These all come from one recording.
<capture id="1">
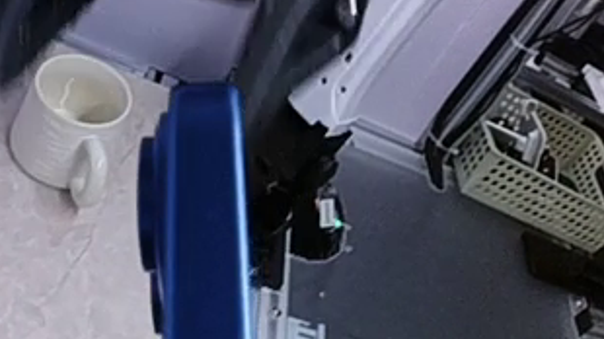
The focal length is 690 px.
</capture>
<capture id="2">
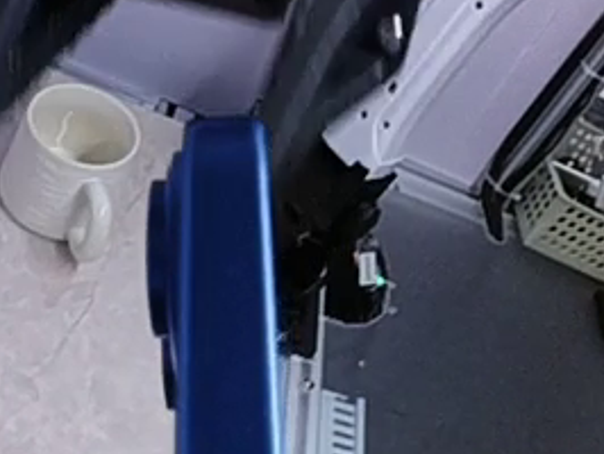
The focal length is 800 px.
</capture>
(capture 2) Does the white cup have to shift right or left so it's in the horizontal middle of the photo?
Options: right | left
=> right
